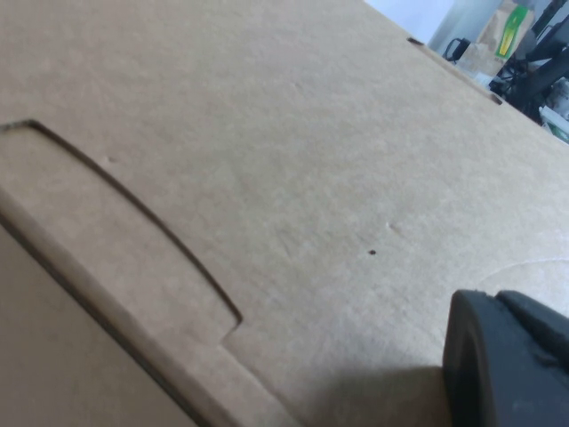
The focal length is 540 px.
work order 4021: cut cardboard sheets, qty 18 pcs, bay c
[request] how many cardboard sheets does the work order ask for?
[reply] the work order asks for 18 pcs.
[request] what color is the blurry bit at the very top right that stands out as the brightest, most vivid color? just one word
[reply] green
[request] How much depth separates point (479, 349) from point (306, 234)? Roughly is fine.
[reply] 0.05 metres
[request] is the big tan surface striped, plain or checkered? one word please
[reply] plain
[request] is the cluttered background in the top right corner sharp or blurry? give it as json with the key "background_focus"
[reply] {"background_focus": "blurry"}
